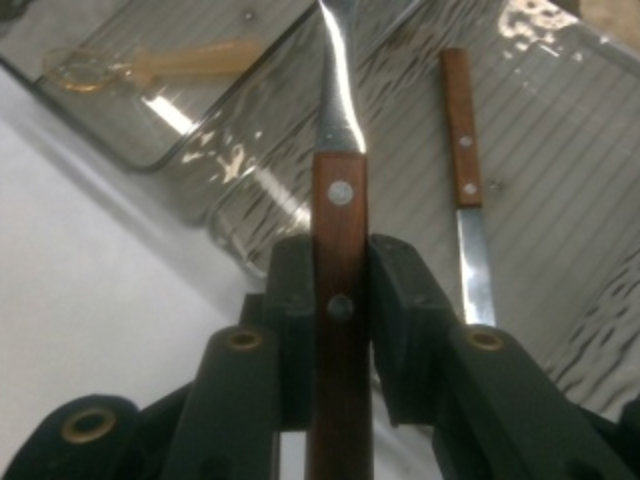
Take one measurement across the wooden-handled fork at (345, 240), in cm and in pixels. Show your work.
Actual size ≈ 1.1 cm
Edge pixels: (313, 240), (367, 240)
Size in pixels = 367 − 313 = 54 px
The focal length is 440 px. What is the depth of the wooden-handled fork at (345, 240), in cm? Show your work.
Distance from the camera = focal length × actual size ÷ size in pixels = 440 × 1.1 ÷ 54 = 9.0 cm
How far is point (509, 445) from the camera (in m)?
0.048
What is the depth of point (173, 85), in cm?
26.8
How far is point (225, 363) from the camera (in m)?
0.062
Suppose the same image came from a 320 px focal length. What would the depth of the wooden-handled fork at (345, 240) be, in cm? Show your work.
Distance from the camera = focal length × actual size ÷ size in pixels = 320 × 1.1 ÷ 54 = 6.5 cm
